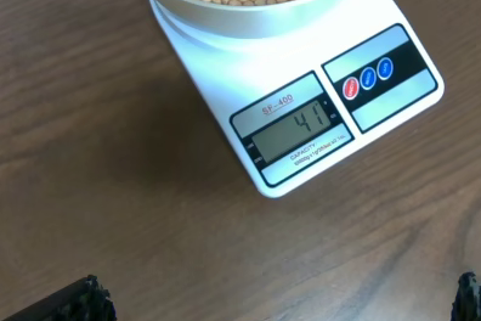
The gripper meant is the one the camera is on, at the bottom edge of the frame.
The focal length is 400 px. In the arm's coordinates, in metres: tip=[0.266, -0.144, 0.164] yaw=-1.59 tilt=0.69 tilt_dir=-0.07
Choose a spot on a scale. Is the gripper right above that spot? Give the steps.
Scale: at (318, 107)
Going straight down, the gripper lands at: (271, 277)
Error right in the picture ≈ 0.030 m
Error up in the picture ≈ 0.114 m
Picture right, in the arm's axes = (cos(yaw), sin(yaw)) = (cos(-1.59), sin(-1.59)) = (-0.019, -1.000)
Picture up, in the arm's axes = (-sin(yaw), cos(yaw)) = (1.000, -0.019)
Move = error right × picture right + error up × picture up = 0.030 × (-0.019, -1.000) + 0.114 × (1.000, -0.019) = (0.113, -0.032) m
Goal = tip + move = (0.266, -0.144) + (0.113, -0.032) = (0.379, -0.176) m
Length of the move = √(0.113² + (-0.032)²) = 0.117 m
Lined up (within 0.02 m)? 0.117 ≥ 0.02, so no
